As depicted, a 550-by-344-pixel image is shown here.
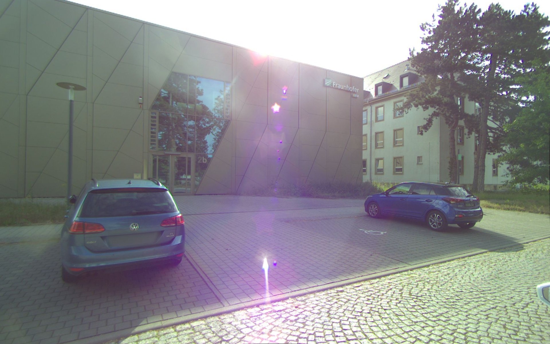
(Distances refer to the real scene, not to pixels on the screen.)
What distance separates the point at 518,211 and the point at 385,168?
78.3 feet

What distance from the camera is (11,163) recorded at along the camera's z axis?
44.7 ft

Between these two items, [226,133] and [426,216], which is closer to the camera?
[426,216]

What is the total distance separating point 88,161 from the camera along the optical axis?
1521 cm

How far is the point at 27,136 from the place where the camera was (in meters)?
14.0

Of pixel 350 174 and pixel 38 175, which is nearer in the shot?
pixel 38 175

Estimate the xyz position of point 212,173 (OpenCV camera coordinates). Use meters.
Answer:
(-4.23, -0.06, 18.62)

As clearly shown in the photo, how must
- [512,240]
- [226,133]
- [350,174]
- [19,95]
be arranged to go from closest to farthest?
[512,240] < [19,95] < [226,133] < [350,174]

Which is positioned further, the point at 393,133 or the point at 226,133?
the point at 393,133

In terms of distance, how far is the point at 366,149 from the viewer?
40.1 metres

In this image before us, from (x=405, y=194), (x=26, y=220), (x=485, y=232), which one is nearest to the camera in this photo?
(x=26, y=220)

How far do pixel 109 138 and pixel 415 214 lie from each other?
15627 millimetres

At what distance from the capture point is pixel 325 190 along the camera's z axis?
19.6 m

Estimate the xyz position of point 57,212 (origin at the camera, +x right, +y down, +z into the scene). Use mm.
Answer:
(-6835, 1156, 8771)

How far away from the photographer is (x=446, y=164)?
3220 centimetres

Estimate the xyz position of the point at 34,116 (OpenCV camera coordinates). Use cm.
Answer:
(-1208, -274, 1407)

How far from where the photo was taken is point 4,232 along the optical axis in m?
6.74

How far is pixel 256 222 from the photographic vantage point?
29.2 ft

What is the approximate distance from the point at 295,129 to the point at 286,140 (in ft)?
4.00

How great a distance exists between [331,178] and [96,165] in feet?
48.2

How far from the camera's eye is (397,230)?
846 cm

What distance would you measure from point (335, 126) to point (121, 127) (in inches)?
628

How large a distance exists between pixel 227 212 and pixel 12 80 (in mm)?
12701
